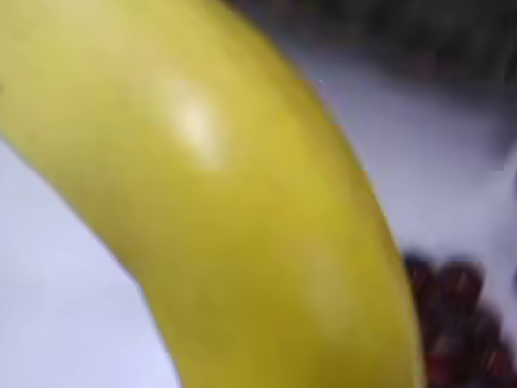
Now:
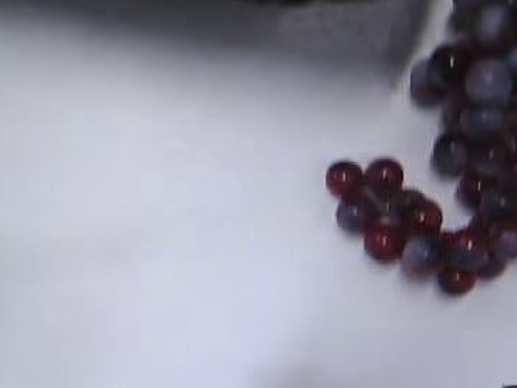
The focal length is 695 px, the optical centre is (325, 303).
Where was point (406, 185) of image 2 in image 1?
[484, 301]
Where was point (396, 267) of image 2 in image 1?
hidden
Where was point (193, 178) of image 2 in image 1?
hidden
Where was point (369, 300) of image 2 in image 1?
out of view
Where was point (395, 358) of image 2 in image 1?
out of view
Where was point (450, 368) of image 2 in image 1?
out of view
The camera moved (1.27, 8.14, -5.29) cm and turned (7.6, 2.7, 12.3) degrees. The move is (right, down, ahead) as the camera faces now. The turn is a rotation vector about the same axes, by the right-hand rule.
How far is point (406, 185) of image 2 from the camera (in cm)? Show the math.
In image 1: (484, 301)
Lens distortion: small
Without the rotation = (484, 301) rotated by (-7.6, -2.7, -12.3) degrees = (457, 362)
Shift in y = 362 - 185 = 177 px
Pixels from centre = 362 - 303 = 59 px
Depth = (focal length * move down - pixels from centre * move ahead) / shift = (695 * 8.14 - 59 * (-5.29)) / 177 = (5657.3 - (-312.11)) / 177 = 5969.41 / 177 = 33.7 cm
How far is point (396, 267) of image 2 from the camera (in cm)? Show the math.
In image 1: hidden, so can't triangulate
Estimated depth: about 33.2 cm
